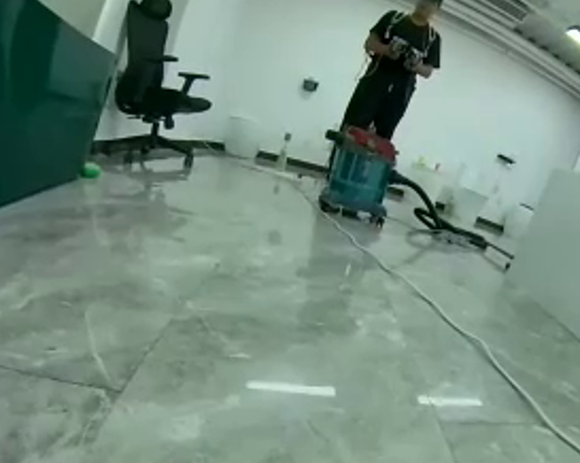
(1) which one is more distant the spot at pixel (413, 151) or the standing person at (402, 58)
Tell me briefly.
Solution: The spot at pixel (413, 151).
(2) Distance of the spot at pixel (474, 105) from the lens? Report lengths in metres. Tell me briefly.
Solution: The camera is 4.20 m from the spot at pixel (474, 105).
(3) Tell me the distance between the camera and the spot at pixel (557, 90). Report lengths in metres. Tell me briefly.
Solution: About 3.91 m from the camera.
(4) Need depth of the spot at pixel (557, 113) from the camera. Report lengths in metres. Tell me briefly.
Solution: 3.98 m.
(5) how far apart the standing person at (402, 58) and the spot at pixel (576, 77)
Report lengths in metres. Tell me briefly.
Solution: It comes to 3.47 m.
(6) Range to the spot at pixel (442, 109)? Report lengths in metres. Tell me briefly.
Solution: About 4.29 m from the camera.
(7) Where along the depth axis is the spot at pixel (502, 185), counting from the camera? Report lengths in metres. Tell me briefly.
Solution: Estimated at 4.38 m.
